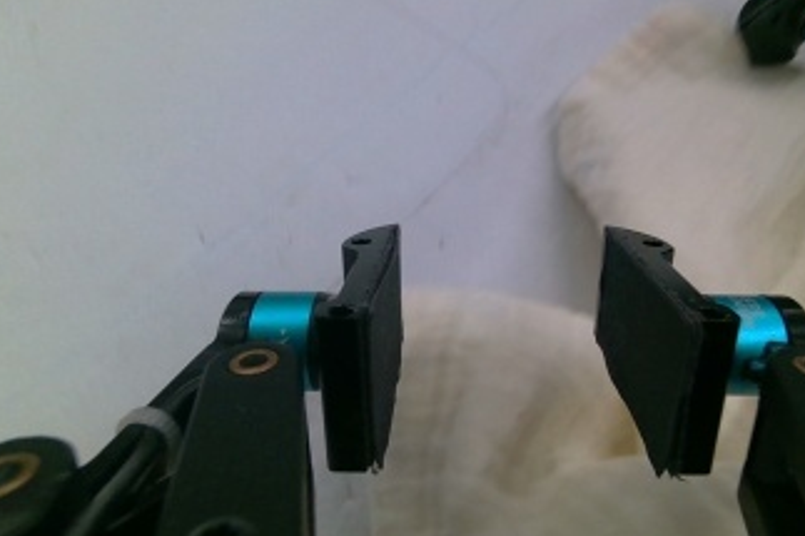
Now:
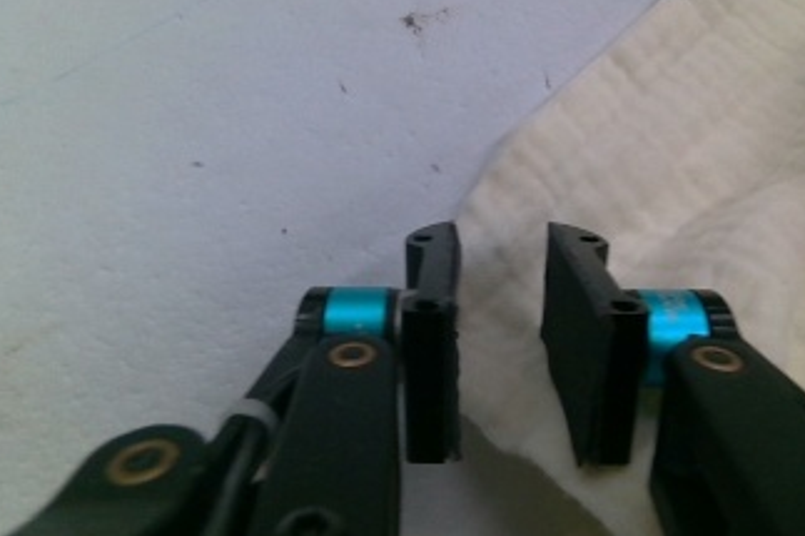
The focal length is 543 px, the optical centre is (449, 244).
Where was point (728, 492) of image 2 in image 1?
on the gripper
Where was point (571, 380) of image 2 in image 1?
on the gripper
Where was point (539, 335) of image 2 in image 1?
moved
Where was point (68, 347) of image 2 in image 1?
out of view
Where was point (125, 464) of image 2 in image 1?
on the gripper
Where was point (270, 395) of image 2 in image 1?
on the gripper
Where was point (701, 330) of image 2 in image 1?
on the gripper
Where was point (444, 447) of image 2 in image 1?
on the gripper
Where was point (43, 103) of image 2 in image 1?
out of view
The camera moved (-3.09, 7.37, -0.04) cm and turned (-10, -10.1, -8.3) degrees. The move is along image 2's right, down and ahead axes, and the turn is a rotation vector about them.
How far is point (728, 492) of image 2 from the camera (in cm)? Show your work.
Match in image 1: it moves with the camera, so can't triangulate
Estimated depth ≈ 5.5 cm
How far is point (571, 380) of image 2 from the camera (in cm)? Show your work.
Match in image 1: it moves with the camera, so can't triangulate
Estimated depth ≈ 8.5 cm
